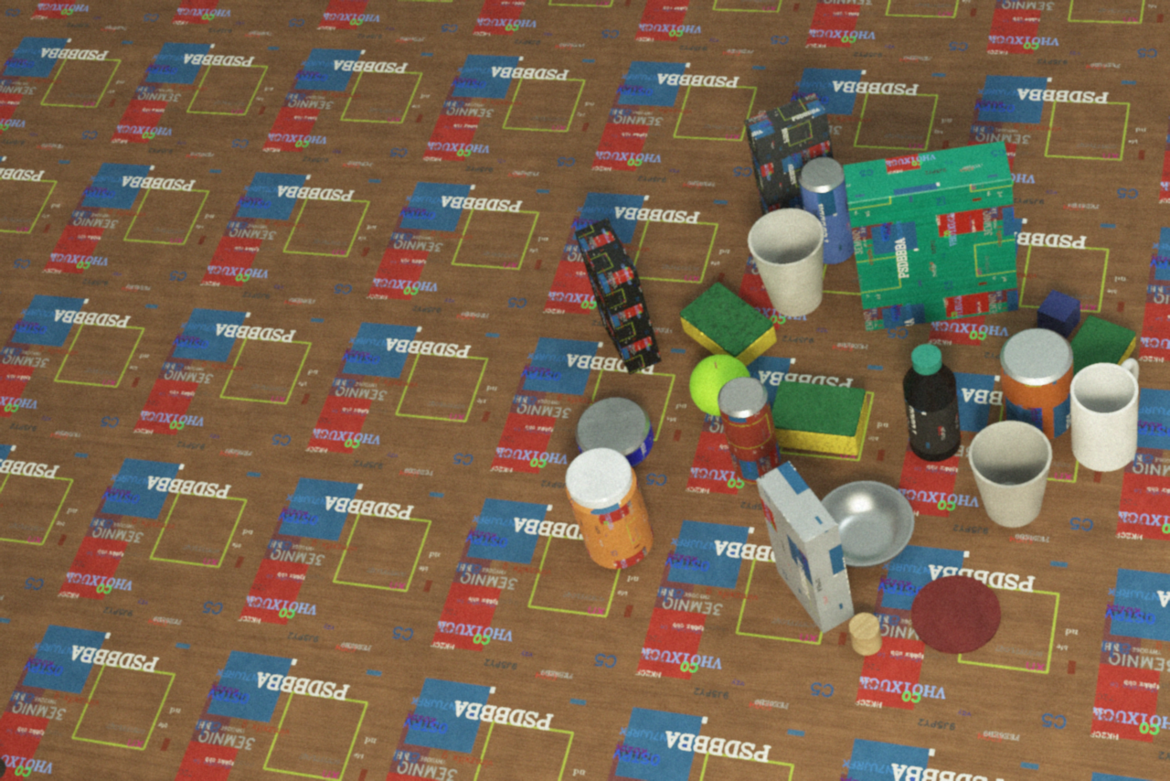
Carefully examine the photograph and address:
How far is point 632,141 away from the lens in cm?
257.1

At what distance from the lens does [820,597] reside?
204.1 cm

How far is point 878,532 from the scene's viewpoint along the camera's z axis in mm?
2148

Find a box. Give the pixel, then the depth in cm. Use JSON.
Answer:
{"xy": [618, 295], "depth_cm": 224.0}

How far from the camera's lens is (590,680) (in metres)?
2.11

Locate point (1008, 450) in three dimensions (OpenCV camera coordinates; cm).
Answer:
(44.2, 6.2, 212.1)

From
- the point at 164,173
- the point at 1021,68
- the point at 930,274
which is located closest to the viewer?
the point at 930,274

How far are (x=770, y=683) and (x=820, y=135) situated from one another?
64.8 centimetres

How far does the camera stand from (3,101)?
2.86 meters

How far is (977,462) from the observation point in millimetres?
2102

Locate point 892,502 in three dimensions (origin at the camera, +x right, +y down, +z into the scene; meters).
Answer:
(0.325, 0.118, 2.149)

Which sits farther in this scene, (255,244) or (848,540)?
(255,244)

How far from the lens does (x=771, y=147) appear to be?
91.22 inches

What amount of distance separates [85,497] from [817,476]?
86.3 cm

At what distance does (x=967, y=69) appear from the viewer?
2532 millimetres

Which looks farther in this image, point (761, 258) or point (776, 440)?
point (761, 258)

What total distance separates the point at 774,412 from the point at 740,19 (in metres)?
0.68

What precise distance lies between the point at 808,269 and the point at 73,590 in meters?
0.91
